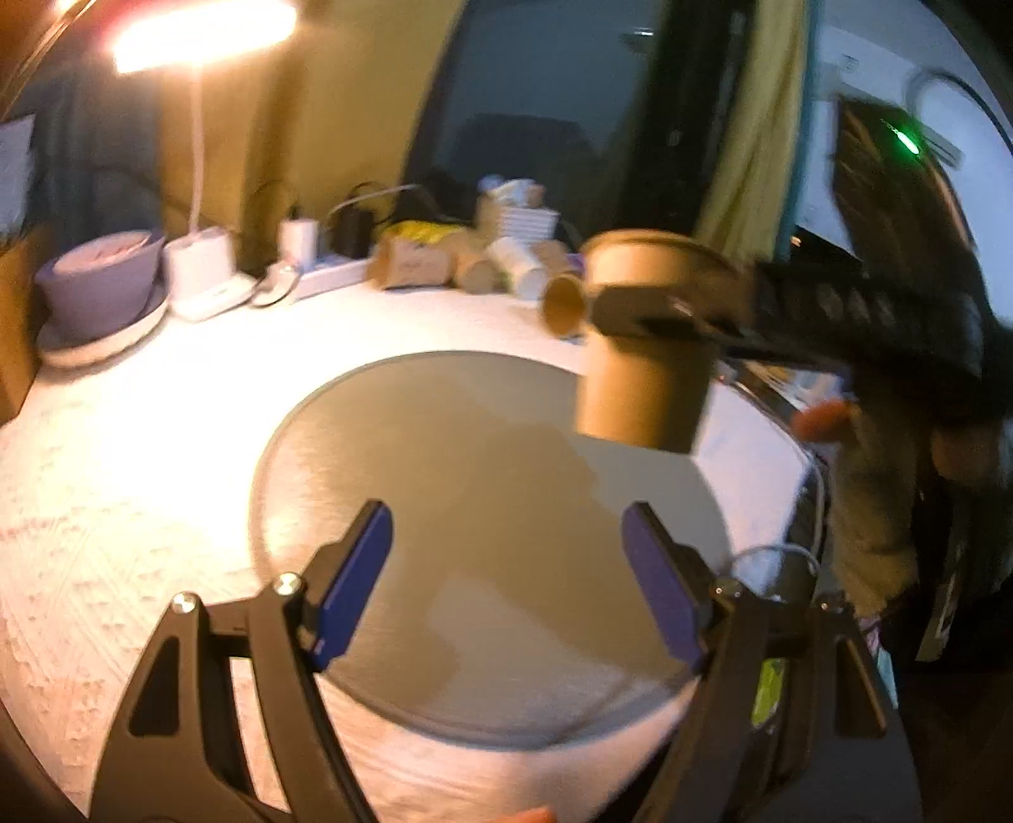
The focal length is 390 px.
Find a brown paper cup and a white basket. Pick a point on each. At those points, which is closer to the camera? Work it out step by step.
Brown paper cup: pixel (564, 304), depth ~ 43.5 cm
White basket: pixel (497, 221), depth ~ 52.7 cm
Depths: 43.5 < 52.7
Closer: brown paper cup
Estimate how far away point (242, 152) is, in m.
0.28
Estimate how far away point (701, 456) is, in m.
0.31
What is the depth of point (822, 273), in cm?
6.2
